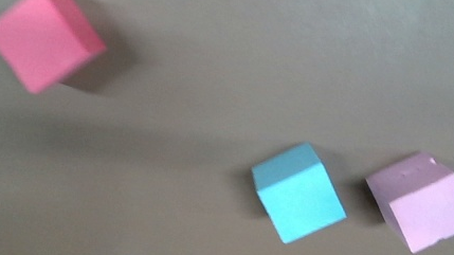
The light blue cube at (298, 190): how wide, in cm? 6.2 centimeters
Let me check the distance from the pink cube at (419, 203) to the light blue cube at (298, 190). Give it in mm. 107 millimeters
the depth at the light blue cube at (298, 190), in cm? 35.5 centimeters
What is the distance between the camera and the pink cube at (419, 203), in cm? 35.7 centimeters
